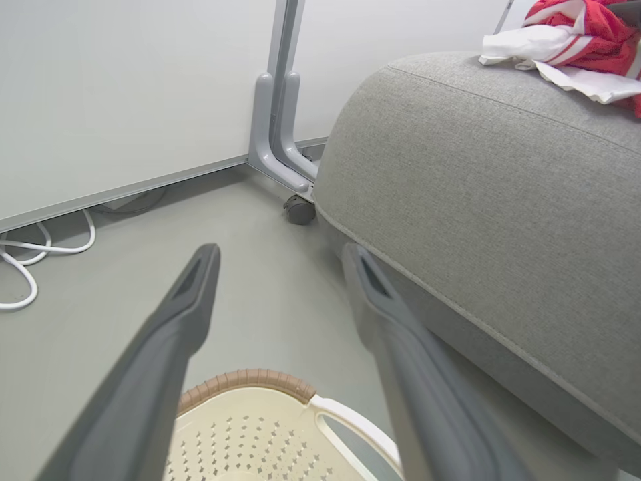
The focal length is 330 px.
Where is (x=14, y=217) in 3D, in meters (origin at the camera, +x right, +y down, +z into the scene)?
(-0.416, -0.031, 0.398)

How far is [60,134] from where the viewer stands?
38.8cm

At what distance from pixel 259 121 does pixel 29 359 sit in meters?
0.535

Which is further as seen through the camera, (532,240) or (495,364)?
(495,364)

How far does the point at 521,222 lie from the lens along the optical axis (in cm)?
32.2

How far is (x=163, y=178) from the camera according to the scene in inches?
21.76

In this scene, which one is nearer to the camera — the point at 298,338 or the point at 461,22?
the point at 298,338

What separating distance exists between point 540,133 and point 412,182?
0.406 ft

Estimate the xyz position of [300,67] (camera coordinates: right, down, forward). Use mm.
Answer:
(-40, -360, 663)

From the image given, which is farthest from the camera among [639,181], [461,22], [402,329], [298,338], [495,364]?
[461,22]

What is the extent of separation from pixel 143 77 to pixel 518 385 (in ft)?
2.054

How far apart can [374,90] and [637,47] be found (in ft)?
0.831

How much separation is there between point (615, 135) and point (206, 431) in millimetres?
417

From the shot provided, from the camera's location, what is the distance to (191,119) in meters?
0.531

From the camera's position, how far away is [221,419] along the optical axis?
25.4 cm

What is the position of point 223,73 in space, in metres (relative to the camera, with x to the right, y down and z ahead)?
(-0.163, -0.282, 0.528)

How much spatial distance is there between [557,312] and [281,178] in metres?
0.495

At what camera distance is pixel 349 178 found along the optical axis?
1.446ft

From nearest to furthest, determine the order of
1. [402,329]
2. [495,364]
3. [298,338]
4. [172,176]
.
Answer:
[402,329], [495,364], [298,338], [172,176]

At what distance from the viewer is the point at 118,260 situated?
49.0 centimetres

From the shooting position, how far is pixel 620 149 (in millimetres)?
280

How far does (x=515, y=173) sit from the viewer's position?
1.036 ft

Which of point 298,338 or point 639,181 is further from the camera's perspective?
point 298,338
